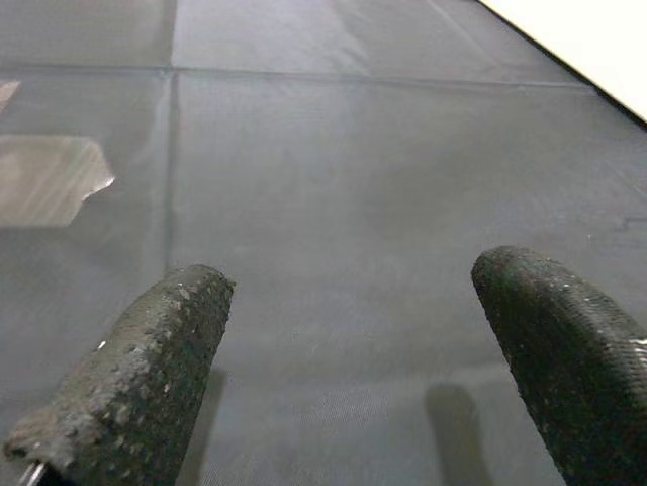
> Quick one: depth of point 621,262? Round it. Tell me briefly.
The depth of point 621,262 is 22 cm.
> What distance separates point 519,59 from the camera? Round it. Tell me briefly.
In camera coordinates, point 519,59 has a depth of 37 cm.
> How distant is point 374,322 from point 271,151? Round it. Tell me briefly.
From point 271,151 to point 374,322 it is 12 cm.
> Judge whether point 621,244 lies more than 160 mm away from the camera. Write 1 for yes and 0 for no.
1
